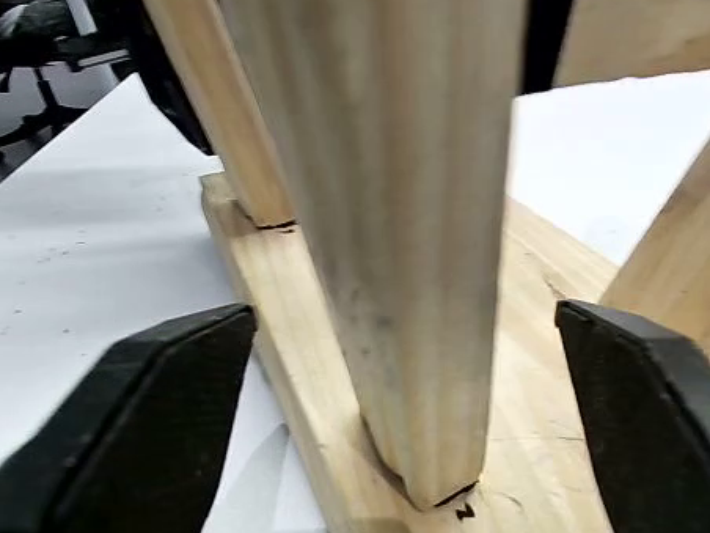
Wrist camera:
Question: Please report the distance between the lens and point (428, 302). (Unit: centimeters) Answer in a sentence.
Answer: The camera's distance to point (428, 302) comes out to 7.3 centimetres.

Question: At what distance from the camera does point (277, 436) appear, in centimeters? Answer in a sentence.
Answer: Seen from the camera, point (277, 436) lies at a depth of 16.9 centimetres.

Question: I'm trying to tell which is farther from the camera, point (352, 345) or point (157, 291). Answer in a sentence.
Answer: For point (352, 345) versus point (157, 291), the deeper object is point (157, 291).

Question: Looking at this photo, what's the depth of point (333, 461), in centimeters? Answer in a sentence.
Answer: The z-distance from the camera to point (333, 461) is 12.3 centimetres.

